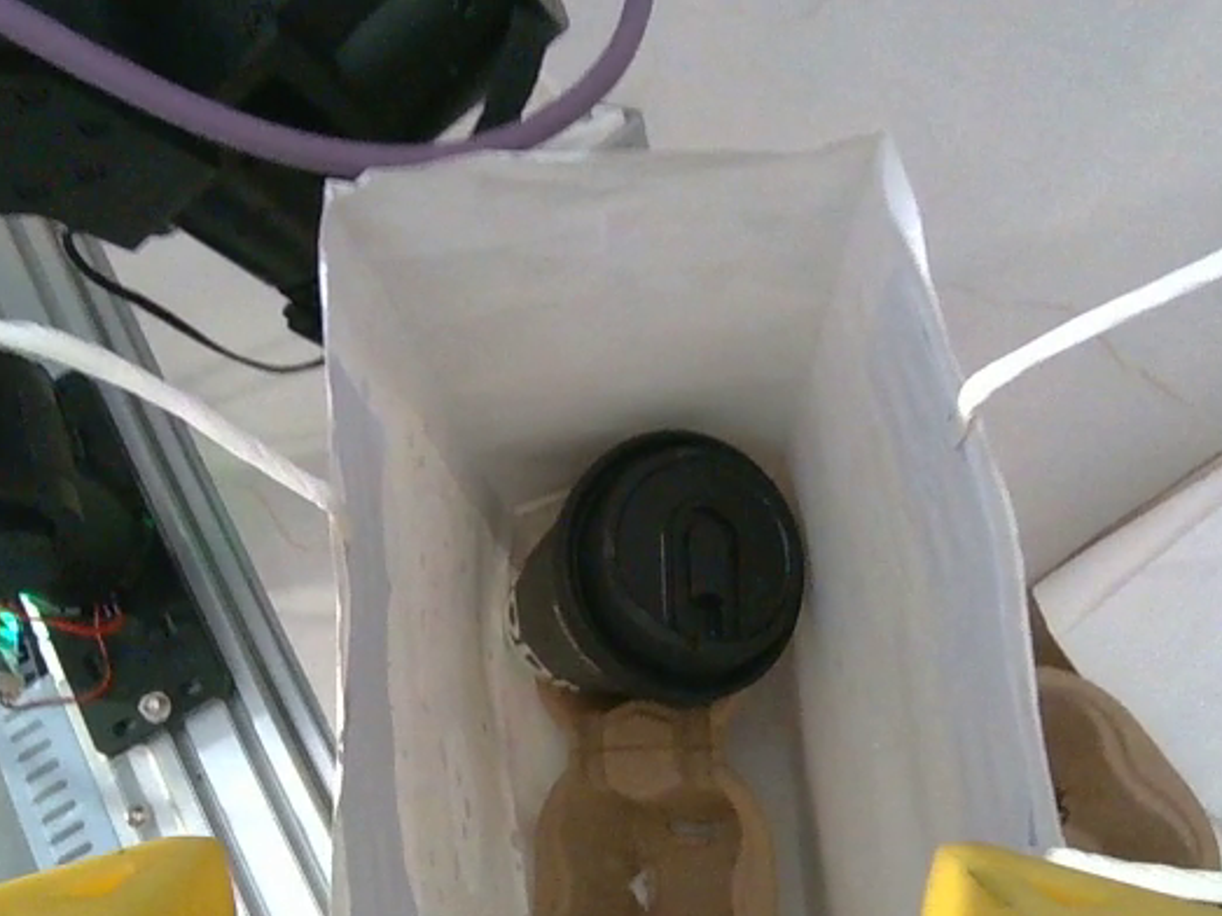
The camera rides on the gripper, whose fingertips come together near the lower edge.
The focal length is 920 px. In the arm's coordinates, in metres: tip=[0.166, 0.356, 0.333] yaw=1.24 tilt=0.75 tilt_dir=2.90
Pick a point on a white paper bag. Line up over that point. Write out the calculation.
White paper bag: pixel (531, 311)
Going straight down, the gripper lands at: (630, 834)
Offset right in the image ≈ -0.019 m
Offset up in the image ≈ 0.128 m
Image right, in the arm's axes = (cos(yaw), sin(yaw)) = (cos(1.24), sin(1.24)) = (0.325, 0.946)
Image up, in the arm's axes = (-sin(yaw), cos(yaw)) = (-0.946, 0.325)
Move = offset right · image right + offset up · image up = -0.019 · (0.325, 0.946) + 0.128 · (-0.946, 0.325) = (-0.127, 0.024) m
Target = tip + move = (0.166, 0.356) + (-0.127, 0.024) = (0.039, 0.380) m
Length of the move = √((-0.127)² + 0.024²) = 0.129 m
Lined up before the move (within 0.02 m)? 0.129 ≥ 0.02, so no
